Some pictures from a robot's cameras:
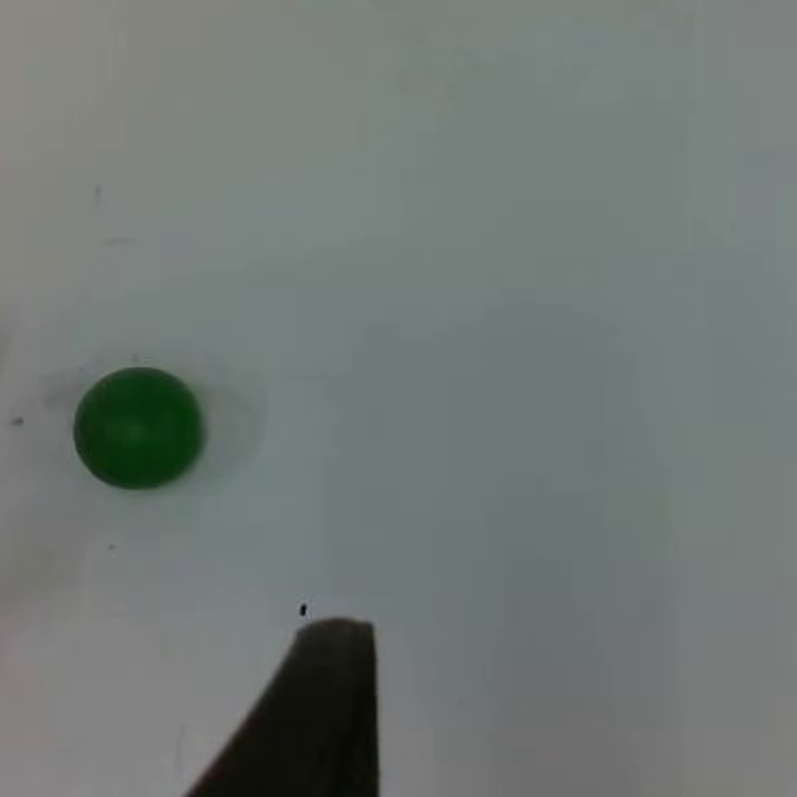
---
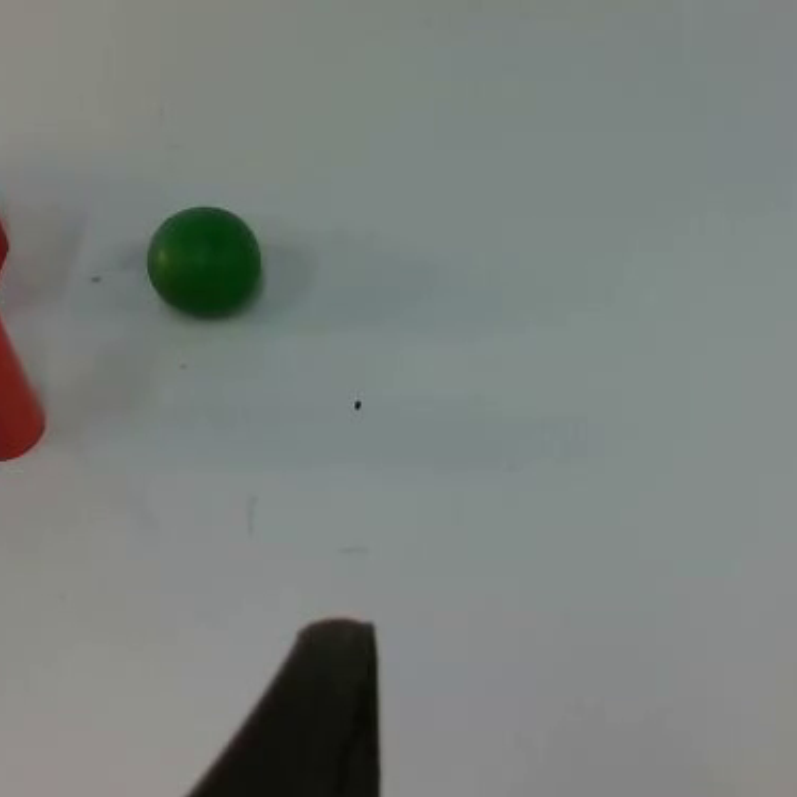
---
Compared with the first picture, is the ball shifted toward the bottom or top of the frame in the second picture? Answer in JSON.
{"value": "top"}

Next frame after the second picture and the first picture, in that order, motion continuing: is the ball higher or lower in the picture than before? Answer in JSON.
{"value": "lower"}

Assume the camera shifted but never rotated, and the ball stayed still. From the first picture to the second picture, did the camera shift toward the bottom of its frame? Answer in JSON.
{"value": "yes"}

